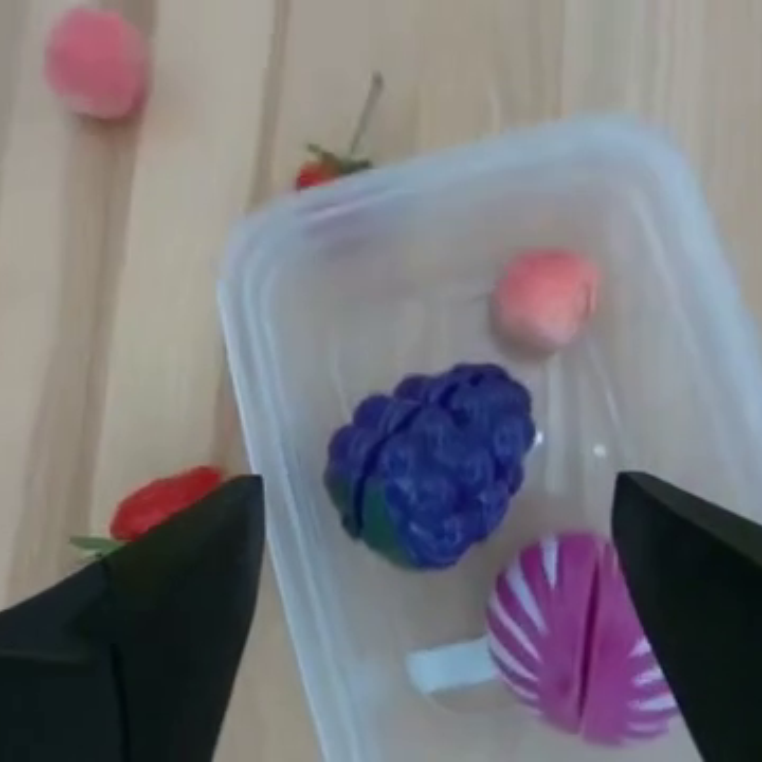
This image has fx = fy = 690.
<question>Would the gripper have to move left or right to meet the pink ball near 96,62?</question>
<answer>left</answer>
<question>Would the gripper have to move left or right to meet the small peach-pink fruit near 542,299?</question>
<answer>right</answer>
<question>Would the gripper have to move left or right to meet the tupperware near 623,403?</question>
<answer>right</answer>
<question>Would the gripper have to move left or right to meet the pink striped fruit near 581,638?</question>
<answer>right</answer>
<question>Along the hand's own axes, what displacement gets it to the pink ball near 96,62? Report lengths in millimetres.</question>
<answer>98 mm to the left, 76 mm up, 141 mm forward</answer>
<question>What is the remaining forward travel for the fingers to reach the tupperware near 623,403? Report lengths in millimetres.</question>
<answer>101 mm</answer>
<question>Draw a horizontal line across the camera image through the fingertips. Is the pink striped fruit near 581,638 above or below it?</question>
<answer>below</answer>
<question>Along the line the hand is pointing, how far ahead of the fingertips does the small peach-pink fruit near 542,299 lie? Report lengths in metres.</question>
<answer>0.091 m</answer>
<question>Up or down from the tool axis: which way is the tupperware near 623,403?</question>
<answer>down</answer>
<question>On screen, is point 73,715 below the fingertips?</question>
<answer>yes</answer>
